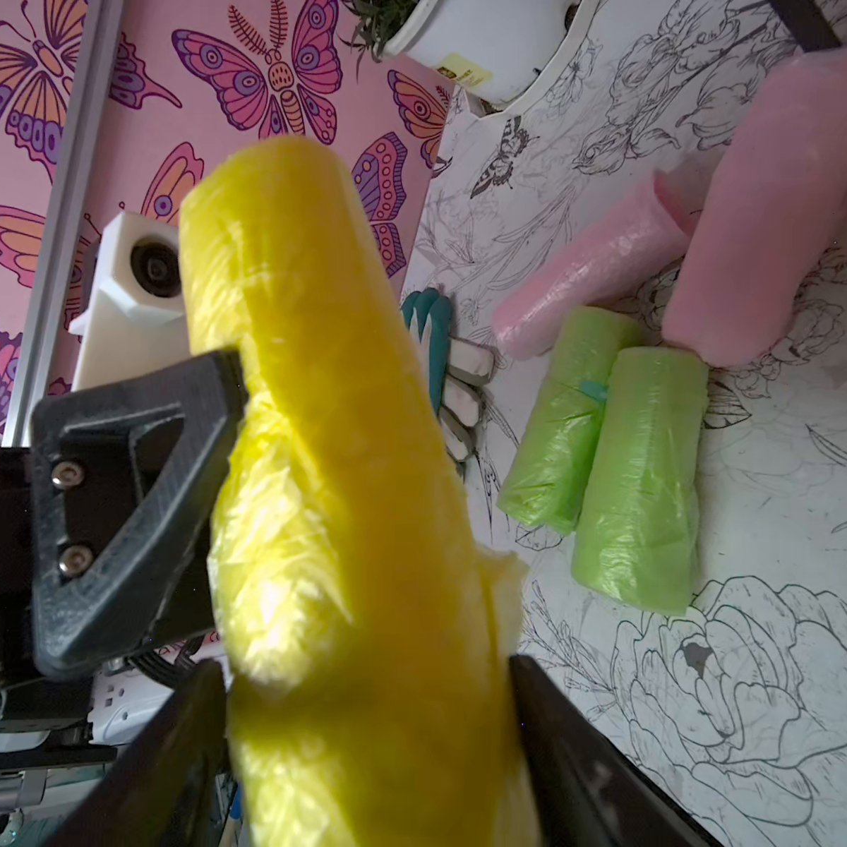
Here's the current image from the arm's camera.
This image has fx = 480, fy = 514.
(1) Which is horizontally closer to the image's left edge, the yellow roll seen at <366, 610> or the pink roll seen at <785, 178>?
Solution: the yellow roll
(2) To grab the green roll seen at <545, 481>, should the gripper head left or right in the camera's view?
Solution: right
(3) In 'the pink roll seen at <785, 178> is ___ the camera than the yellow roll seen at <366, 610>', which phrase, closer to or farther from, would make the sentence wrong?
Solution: closer to
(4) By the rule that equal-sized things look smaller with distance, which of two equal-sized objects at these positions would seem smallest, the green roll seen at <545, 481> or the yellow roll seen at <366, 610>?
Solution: the green roll
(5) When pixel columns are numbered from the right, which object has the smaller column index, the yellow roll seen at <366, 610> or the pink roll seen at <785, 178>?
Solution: the pink roll
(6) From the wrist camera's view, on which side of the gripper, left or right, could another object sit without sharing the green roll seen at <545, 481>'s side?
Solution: left
